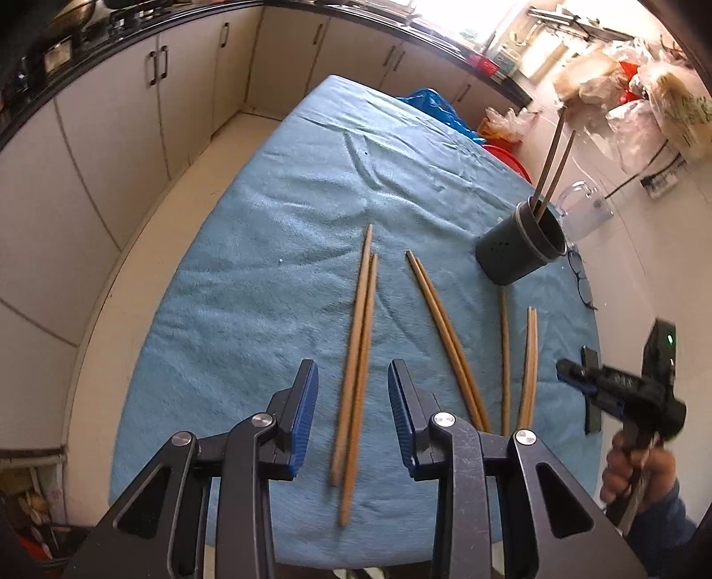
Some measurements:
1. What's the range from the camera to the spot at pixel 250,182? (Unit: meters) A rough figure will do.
0.24 meters
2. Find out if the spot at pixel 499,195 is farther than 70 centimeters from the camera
No
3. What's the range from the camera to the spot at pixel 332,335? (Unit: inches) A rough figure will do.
8 inches
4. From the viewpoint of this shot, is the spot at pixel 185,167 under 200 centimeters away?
Yes
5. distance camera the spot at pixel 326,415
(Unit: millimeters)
188 millimeters
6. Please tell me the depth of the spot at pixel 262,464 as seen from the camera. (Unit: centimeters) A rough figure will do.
6 centimeters
